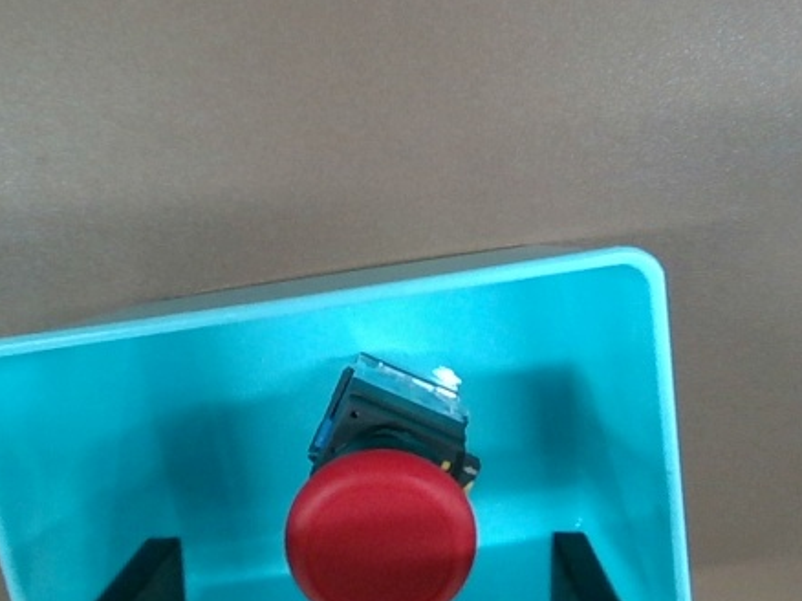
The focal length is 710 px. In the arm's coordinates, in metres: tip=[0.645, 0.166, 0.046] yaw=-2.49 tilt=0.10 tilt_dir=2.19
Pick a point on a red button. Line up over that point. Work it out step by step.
Red button: pixel (379, 537)
Spot straight below the gripper: (369, 558)
Error right in the picture ≈ 0.004 m
Error up in the picture ≈ 0.012 m
Picture right, in the arm's axes = (cos(yaw), sin(yaw)) = (cos(-2.49), sin(-2.49)) = (-0.795, -0.606)
Picture up, in the arm's axes = (-sin(yaw), cos(yaw)) = (0.606, -0.795)
Move = error right × picture right + error up × picture up = 0.004 × (-0.795, -0.606) + 0.012 × (0.606, -0.795) = (0.004, -0.012) m
Goal = tip + move = (0.645, 0.166) + (0.004, -0.012) = (0.649, 0.154) m
Length of the move = √(0.004² + (-0.012)²) = 0.013 m
Lined up before moving (within 0.02 m)? 0.013 < 0.02, so yes
